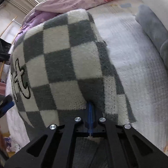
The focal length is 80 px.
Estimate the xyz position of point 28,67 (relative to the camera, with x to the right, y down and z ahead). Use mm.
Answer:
(-115, -34, 133)

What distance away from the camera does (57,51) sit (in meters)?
0.13

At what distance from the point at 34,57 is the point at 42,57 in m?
0.02

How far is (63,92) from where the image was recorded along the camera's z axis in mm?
128

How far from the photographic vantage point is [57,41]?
0.13m

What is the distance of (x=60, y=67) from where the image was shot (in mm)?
127

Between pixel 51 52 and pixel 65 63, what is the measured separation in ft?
0.12

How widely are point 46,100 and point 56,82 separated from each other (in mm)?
39

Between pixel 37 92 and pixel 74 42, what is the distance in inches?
4.48

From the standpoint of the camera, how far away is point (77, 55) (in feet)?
0.41

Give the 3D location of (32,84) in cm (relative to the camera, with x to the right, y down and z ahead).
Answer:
(-10.1, 0.0, 13.1)

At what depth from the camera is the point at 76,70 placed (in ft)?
0.41

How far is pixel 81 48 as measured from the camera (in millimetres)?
124

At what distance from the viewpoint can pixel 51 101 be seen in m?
0.13
